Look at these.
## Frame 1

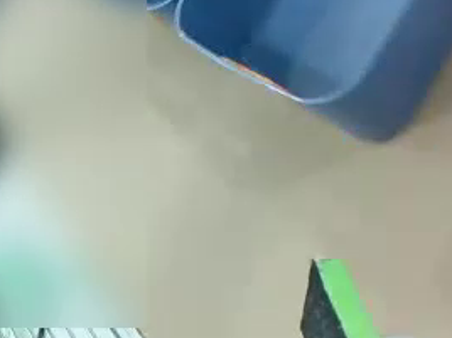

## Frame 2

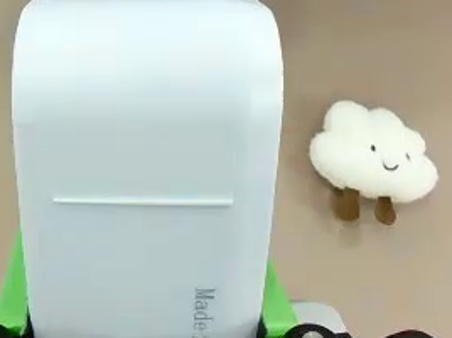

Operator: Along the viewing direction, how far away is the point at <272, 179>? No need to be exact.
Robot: 11 centimeters
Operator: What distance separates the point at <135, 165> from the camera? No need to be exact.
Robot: 10 centimeters
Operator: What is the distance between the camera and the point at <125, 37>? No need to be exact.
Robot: 9 centimeters
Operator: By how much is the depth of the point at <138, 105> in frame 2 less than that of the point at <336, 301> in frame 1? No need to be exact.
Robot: 3 centimeters
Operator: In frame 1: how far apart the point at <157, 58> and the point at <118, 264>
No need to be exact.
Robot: 23 centimeters
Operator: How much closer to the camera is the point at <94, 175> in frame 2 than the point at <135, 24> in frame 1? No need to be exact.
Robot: 60 centimeters
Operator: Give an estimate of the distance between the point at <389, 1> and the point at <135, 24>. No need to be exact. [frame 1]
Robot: 33 centimeters
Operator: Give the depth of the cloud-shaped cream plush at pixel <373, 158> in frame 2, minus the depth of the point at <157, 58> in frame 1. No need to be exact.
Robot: -21 centimeters
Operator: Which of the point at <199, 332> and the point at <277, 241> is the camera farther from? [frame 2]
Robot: the point at <277, 241>
